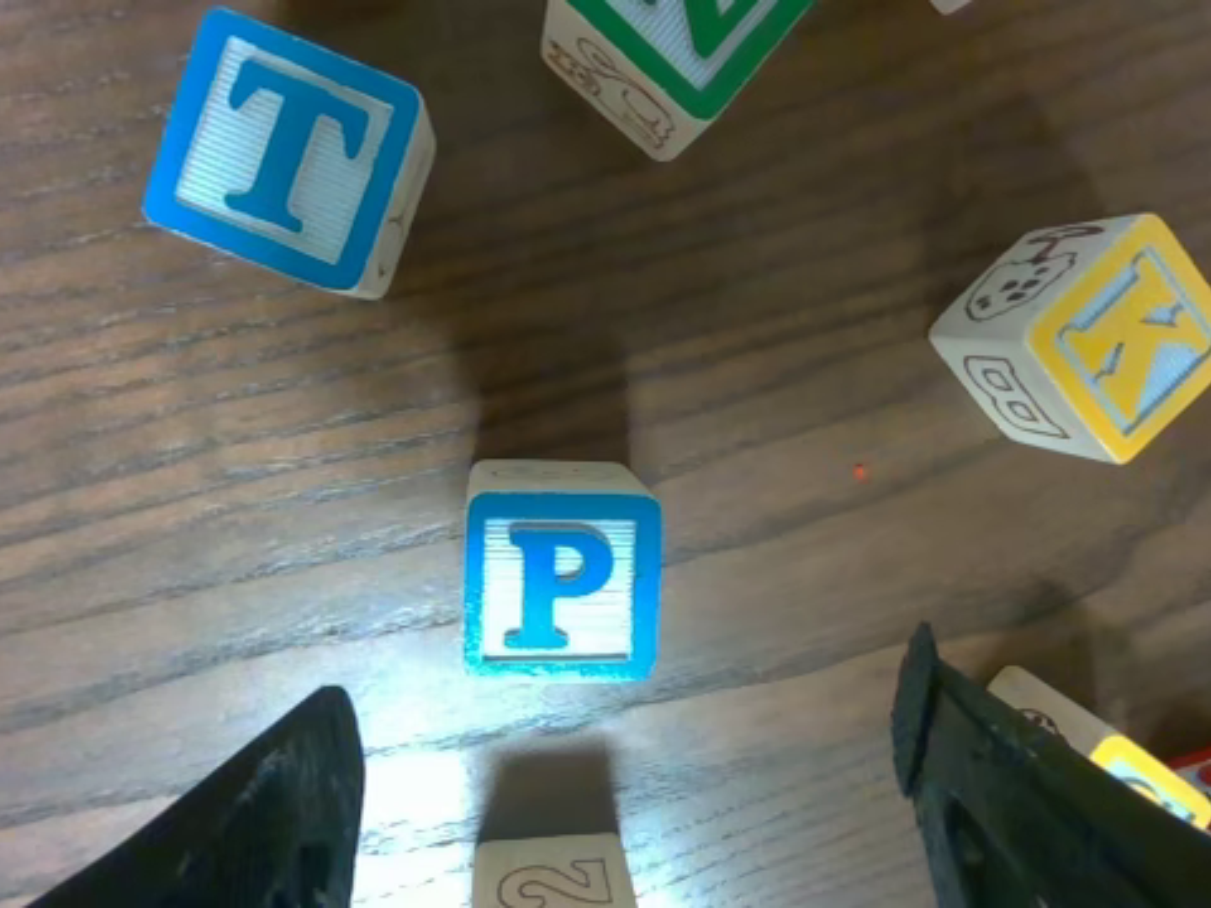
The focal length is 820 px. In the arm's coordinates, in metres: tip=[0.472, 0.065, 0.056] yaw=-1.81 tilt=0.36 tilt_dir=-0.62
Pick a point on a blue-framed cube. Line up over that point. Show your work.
Blue-framed cube: at (561, 528)
Where the gripper would land: (584, 660)
Offset right in the picture ~ -0.004 m
Offset up in the picture ~ 0.020 m
Picture right, in the arm's axes = (cos(yaw), sin(yaw)) = (cos(-1.81), sin(-1.81)) = (-0.237, -0.972)
Picture up, in the arm's axes = (-sin(yaw), cos(yaw)) = (0.972, -0.237)
Move = offset right * picture right + offset up * picture up = -0.004 * (-0.237, -0.972) + 0.020 * (0.972, -0.237) = (0.020, -0.001) m
New position = tip + move = (0.472, 0.065) + (0.020, -0.001) = (0.492, 0.064) m
Distance to move = sqrt(0.020**2 + (-0.001)**2) = 0.02002 m
Lined up already (within 0.02 m)? 0.02002 >= 0.02, so no
